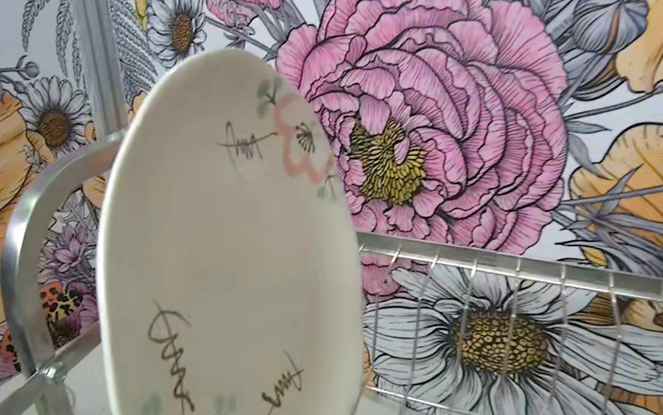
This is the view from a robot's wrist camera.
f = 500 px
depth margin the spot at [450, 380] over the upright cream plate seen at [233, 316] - 16.7 inches
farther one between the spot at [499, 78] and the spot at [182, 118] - The spot at [499, 78]
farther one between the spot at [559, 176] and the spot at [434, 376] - The spot at [434, 376]
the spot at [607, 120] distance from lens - 18.5 inches
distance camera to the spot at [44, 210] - 8.3 inches
